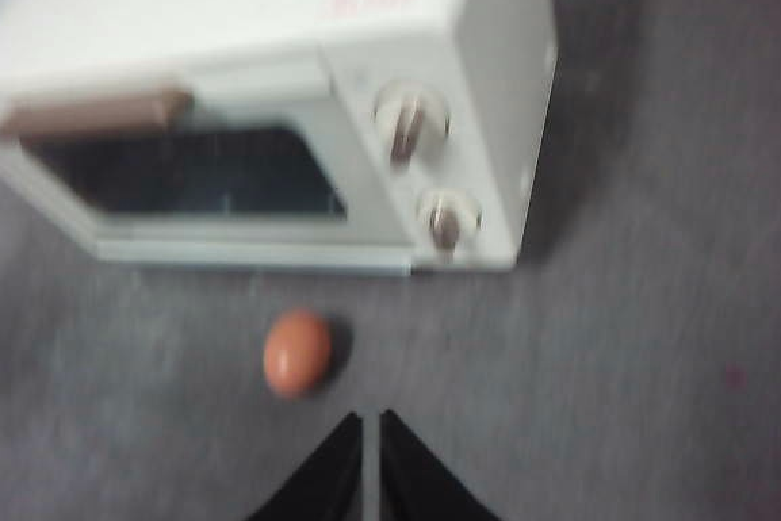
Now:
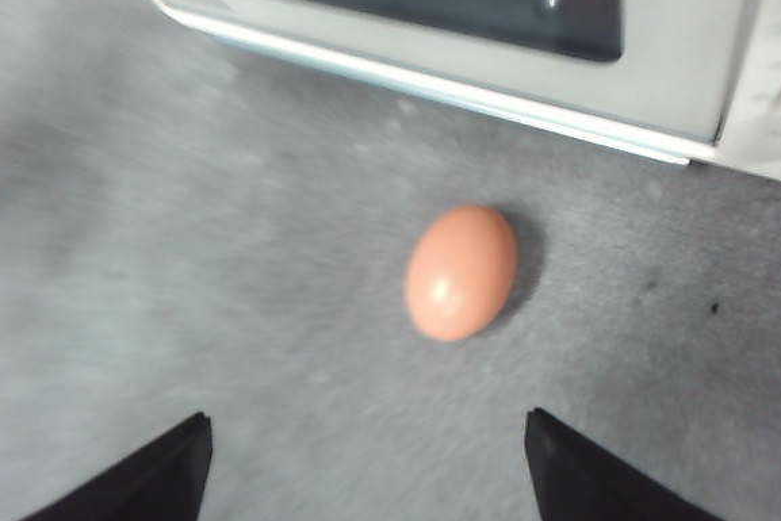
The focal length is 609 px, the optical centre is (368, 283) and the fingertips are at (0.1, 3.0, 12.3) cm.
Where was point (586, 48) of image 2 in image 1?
[329, 214]
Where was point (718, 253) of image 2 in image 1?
[444, 314]
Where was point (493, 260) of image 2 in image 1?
[315, 342]
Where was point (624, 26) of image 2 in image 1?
[341, 195]
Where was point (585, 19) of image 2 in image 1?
[320, 198]
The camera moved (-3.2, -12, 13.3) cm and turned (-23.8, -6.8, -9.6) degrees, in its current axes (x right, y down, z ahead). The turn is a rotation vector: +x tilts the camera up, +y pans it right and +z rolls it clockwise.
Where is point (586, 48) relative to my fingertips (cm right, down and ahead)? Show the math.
Same point in image 1: (329, 214)
Lens distortion: small
Corrected for the turn = (329, 214) rotated by (23.8, 6.8, 9.6) degrees = (439, -72)
Shift in x = 439 - 586 = -147 px
Pixels from centre = 439 - 368 = 71 px
Depth = (focal length × move right - pixels from centre × move ahead) / shift = (609 × (-3.2) - 71 × 13.3) / (-147) = (-1948.8 - 944.3) / (-147) = -2893.1 / (-147) = 19.7 cm
Right of the camera = (x - centre x) × depth / focal length = (586 - 368) × 19.7 / 609 = 7.1 cm
Down from the camera = (y - centre y) × depth / focal length = (48 - 283) × 19.7 / 609 = -7.6 cm
From the fingertips = (right, down, depth) - fingertips = (7.1, -7.6, 19.7) - (0.1, 3.0, 12.3) = (7.0, -10.6, 7.4) cm
Between the fingers? no
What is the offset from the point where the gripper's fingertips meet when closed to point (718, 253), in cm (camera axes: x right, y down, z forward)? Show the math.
Same point in image 1: (444, 314)
Lens distortion: small
Corrected for the turn = (444, 314) rotated by (23.8, 6.8, 9.6) degrees = (543, 70)
Shift in y = 70 - 253 = -183 px
Pixels from centre = 70 - 283 = -213 px
Depth = (focal length × move down - pixels from centre × move ahead) / shift = (609 × (-12) - (-213) × 13.3) / (-183) = (-7308 - (-2832.9)) / (-183) = -4475.1 / (-183) = 24.5 cm
Right of the camera = (x - centre x) × depth / focal length = (718 - 368) × 24.5 / 609 = 14.1 cm
Down from the camera = (y - centre y) × depth / focal length = (253 - 283) × 24.5 / 609 = -1.2 cm
From the fingertips = (right, down, depth) - fingertips = (14.1, -1.2, 24.5) - (0.1, 3.0, 12.3) = (14.0, -4.2, 12.2) cm
Between the fingers? no
